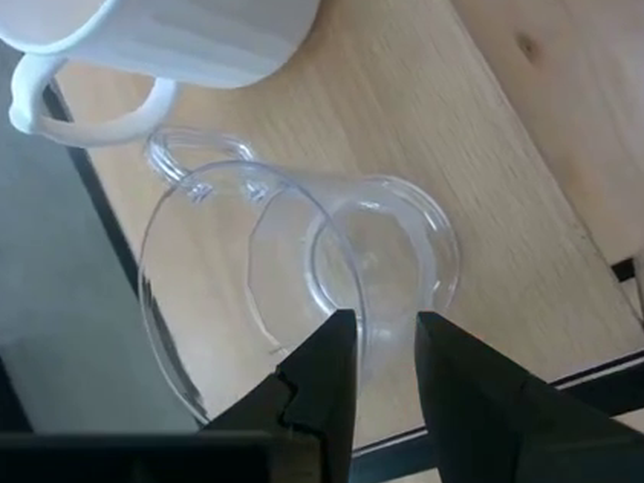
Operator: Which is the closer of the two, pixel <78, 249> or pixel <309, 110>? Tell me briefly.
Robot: Going with pixel <309, 110>.
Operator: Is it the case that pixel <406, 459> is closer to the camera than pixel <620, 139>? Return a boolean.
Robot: true
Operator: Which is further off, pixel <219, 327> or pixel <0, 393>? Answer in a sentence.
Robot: Pixel <0, 393> is further.
